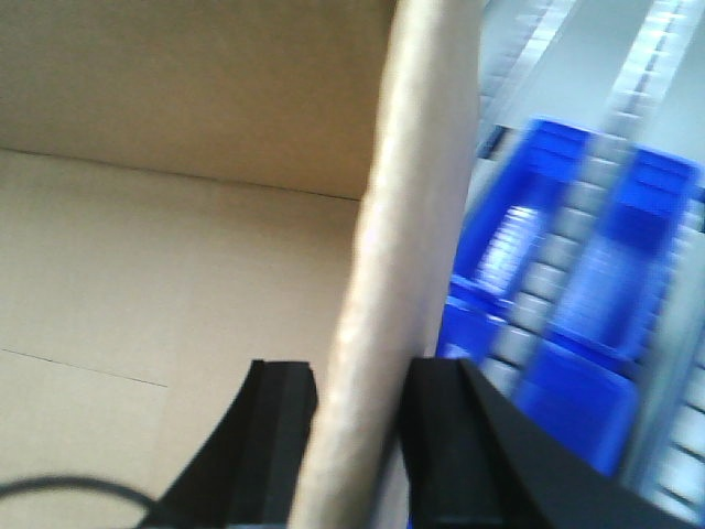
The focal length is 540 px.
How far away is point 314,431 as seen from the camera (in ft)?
0.262

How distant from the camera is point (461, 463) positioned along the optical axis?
83 mm

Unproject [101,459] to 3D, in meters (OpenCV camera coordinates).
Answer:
(-0.143, 0.122, 0.316)

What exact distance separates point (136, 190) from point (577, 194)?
1.376 feet

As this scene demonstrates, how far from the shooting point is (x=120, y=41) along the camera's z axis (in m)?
0.195

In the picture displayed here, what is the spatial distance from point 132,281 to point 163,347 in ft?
0.156

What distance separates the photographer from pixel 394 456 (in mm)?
108

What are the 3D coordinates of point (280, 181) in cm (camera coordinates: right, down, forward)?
(-4.2, -3.8, 32.0)

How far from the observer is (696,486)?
0.392 metres

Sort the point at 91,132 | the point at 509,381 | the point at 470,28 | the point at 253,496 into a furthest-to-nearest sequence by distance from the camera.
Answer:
the point at 509,381, the point at 91,132, the point at 470,28, the point at 253,496

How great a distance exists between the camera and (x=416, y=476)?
0.091 metres

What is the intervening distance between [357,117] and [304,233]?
0.409ft

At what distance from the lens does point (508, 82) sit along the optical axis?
2.167ft

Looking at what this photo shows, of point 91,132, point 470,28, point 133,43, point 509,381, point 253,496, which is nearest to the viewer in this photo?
point 253,496

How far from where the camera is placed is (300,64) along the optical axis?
0.600ft

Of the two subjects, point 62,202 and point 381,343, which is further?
point 62,202

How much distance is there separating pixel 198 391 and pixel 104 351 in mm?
66

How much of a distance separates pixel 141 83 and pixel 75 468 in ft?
0.739

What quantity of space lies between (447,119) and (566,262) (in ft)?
1.469

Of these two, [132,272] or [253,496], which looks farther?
[132,272]

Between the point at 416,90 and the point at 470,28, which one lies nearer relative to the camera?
the point at 416,90

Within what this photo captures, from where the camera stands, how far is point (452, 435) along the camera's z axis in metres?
0.089

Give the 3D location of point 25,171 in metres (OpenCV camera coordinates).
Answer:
(-0.220, -0.051, 0.371)
